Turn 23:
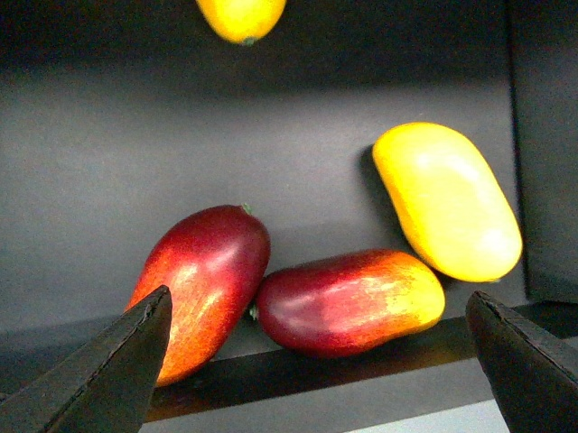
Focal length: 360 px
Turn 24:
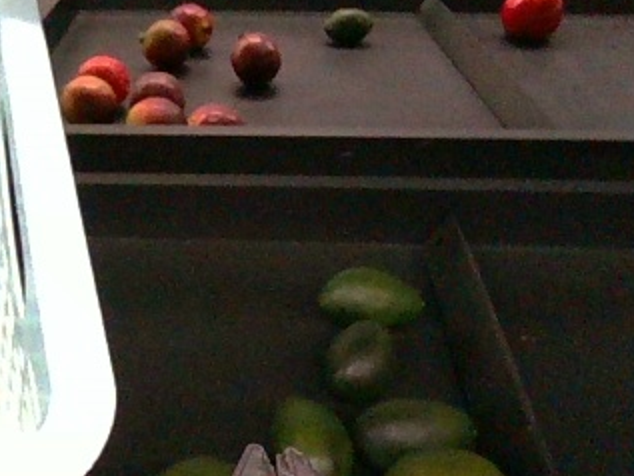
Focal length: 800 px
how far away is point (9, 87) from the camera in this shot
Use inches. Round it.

Approximately 12 inches

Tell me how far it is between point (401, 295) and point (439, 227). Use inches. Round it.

Approximately 6 inches

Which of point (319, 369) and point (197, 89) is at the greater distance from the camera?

Point (197, 89)

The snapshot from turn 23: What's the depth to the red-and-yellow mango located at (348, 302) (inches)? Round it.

Approximately 8 inches

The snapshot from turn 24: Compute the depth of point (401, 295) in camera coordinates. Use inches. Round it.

Approximately 29 inches

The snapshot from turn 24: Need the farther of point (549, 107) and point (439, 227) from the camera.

Point (549, 107)

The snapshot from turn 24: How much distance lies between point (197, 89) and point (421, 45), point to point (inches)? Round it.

Approximately 17 inches

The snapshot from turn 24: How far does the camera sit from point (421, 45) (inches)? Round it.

Approximately 56 inches

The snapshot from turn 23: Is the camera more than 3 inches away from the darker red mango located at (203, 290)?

Yes

